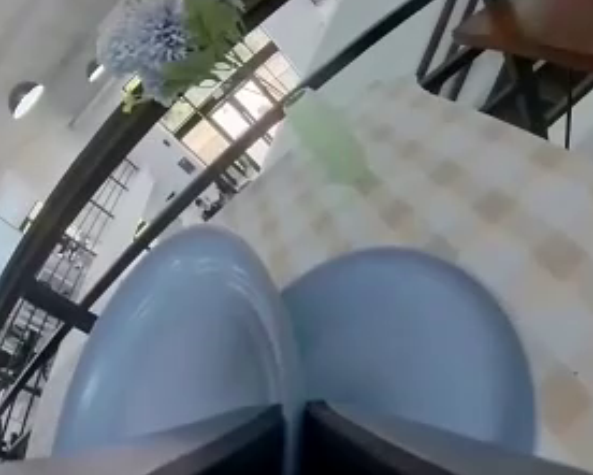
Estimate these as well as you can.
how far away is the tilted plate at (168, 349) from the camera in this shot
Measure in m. 0.150
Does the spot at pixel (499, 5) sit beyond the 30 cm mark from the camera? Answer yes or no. yes
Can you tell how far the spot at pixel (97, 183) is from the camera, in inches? 25.8
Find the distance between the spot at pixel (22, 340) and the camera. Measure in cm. 322.8
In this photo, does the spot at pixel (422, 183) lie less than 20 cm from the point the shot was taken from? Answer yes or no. no
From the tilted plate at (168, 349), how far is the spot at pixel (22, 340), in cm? 470.0
